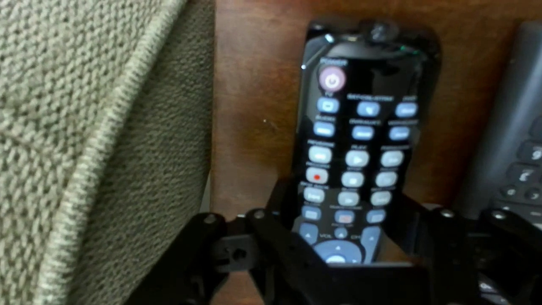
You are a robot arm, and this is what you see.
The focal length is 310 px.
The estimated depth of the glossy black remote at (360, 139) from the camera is 117 mm.
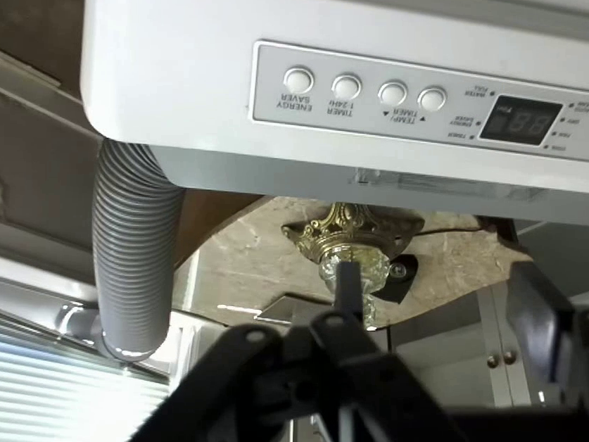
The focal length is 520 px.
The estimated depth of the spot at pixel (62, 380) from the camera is 1156 mm.
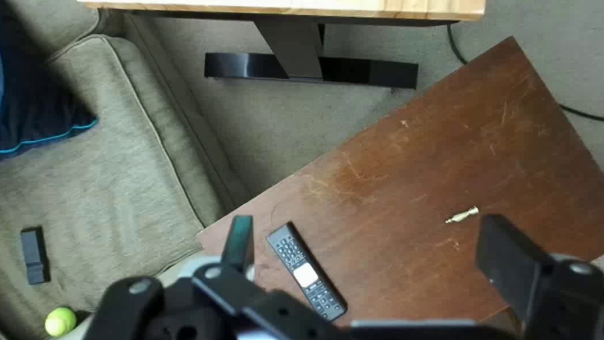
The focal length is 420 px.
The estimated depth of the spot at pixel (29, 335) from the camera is 946 mm.
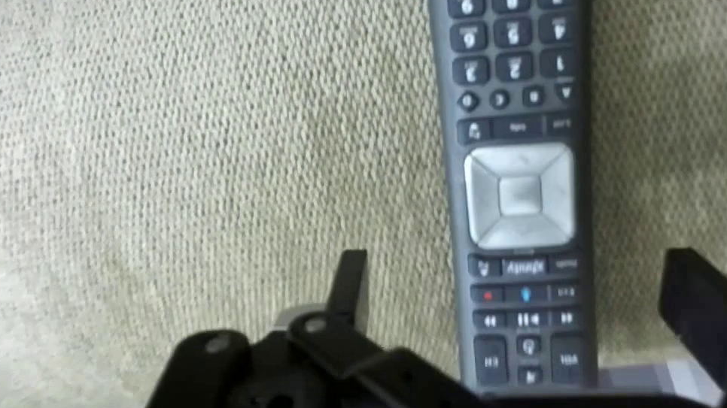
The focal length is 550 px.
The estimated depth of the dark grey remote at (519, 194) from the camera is 176 mm.
